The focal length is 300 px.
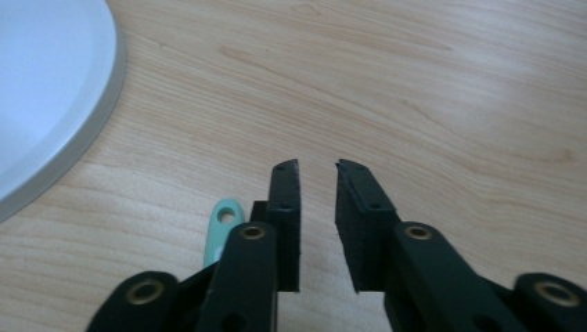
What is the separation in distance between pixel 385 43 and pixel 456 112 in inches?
2.57

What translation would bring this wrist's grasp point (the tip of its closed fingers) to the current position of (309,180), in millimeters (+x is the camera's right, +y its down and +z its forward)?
(-1, 1, 40)

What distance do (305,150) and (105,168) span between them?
0.100 metres

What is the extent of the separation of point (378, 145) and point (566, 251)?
0.102m

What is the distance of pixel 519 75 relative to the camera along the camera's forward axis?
7.69 inches

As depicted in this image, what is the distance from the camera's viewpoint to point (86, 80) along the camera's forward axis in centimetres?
15.8

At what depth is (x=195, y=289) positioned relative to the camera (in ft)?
0.212

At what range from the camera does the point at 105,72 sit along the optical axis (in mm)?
161

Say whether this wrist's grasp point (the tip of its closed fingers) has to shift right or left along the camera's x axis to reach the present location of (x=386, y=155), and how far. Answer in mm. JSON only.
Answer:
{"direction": "right", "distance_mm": 42}

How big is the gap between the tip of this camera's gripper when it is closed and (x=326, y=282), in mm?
49

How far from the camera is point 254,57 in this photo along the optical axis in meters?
0.187

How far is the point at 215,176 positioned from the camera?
150 mm

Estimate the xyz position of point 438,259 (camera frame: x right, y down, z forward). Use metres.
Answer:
(0.030, 0.019, 0.062)

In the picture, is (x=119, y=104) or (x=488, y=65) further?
(x=488, y=65)

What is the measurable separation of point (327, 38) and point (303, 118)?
67 millimetres

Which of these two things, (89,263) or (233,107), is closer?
(89,263)

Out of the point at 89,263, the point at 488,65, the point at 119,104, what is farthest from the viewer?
the point at 488,65

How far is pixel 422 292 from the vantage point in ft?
0.183

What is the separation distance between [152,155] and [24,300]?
0.077 meters

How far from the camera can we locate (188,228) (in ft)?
0.451

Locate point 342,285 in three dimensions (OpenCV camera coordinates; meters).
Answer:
(0.022, 0.053, 0.131)

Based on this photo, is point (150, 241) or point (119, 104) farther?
point (119, 104)

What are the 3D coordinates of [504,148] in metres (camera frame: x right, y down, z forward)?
(0.120, -0.010, 0.169)

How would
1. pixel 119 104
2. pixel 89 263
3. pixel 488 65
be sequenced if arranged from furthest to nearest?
pixel 488 65
pixel 119 104
pixel 89 263

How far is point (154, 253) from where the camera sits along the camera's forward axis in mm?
132

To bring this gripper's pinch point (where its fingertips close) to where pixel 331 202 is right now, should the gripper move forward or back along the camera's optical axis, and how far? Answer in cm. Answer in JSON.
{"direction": "forward", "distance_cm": 3.5}

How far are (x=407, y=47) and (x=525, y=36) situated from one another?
0.091m
